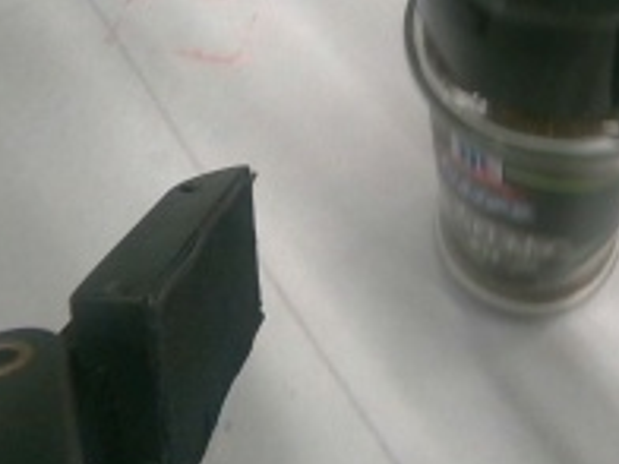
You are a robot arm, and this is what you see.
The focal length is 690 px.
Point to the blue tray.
There isn't a blue tray in this view.
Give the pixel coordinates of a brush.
I don't see a brush.
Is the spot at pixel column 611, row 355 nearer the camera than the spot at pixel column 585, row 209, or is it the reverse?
Looks like the spot at pixel column 585, row 209.
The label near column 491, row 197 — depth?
Roughly 10.4 centimetres.
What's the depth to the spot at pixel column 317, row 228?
It's 17.0 centimetres away.
